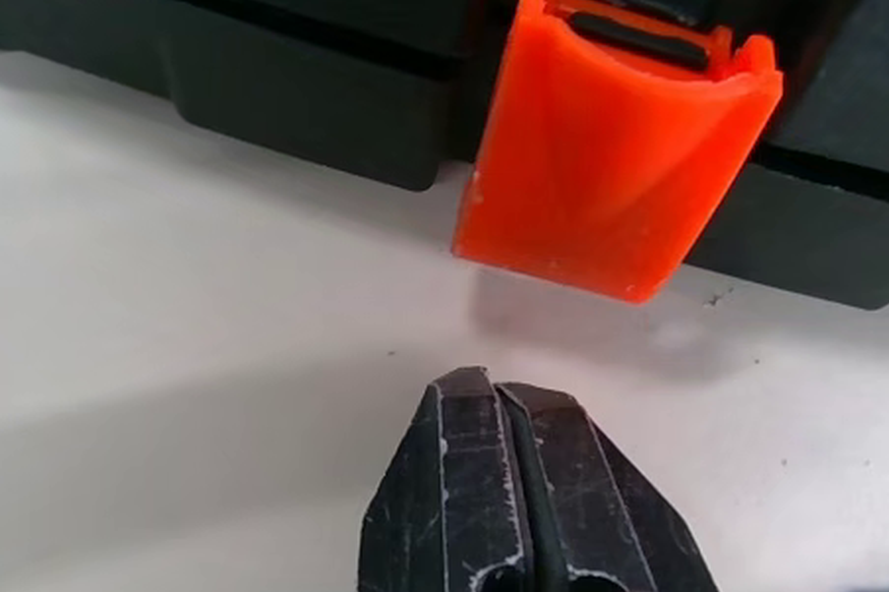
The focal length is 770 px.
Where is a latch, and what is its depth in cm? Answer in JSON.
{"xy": [616, 128], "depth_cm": 7.7}
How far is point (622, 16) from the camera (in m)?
0.083
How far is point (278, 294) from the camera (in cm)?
11.8
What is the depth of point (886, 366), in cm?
12.3
